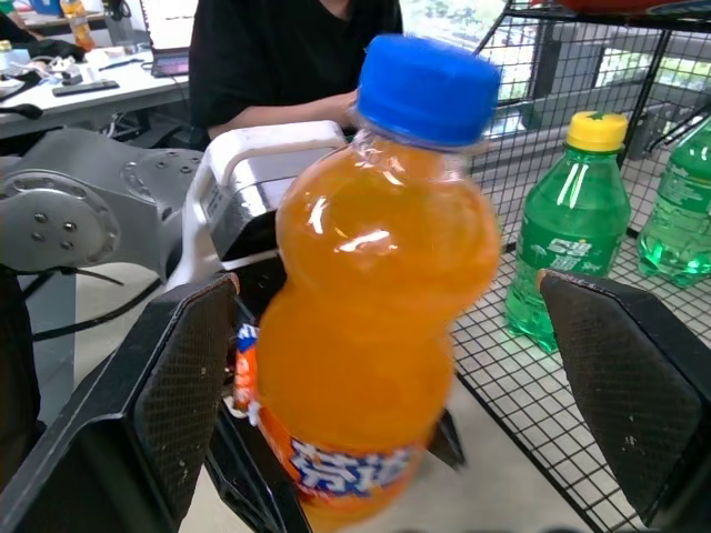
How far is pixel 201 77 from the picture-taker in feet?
2.737

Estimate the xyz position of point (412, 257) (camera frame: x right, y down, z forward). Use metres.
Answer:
(0.013, -0.001, 0.090)

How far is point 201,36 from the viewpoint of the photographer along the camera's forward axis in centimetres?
82.0

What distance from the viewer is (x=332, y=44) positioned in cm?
86.9

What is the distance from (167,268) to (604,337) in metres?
0.191

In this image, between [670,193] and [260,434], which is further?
[670,193]

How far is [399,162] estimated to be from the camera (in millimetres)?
88

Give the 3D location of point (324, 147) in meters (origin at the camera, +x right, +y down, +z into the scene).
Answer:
(-0.008, -0.038, 0.143)

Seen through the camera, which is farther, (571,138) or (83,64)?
(83,64)

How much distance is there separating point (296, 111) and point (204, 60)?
193mm

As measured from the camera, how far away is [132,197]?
8.11 inches

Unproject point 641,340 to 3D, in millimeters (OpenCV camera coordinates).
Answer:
(46, 12, 68)

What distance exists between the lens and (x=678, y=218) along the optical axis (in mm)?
345

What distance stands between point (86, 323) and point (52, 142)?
0.166 meters

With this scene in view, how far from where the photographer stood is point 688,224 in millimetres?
344

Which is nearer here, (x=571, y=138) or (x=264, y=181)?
(x=264, y=181)

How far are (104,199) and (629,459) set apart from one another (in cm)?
22.2

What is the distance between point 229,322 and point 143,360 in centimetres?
2.9

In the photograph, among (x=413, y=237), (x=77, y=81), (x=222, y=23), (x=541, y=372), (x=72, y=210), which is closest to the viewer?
(x=413, y=237)

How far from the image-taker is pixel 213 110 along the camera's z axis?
0.843m

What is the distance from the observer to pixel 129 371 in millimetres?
62

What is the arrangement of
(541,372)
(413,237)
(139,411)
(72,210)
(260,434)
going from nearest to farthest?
(139,411) < (413,237) < (260,434) < (72,210) < (541,372)

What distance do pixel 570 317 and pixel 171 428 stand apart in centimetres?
7.7
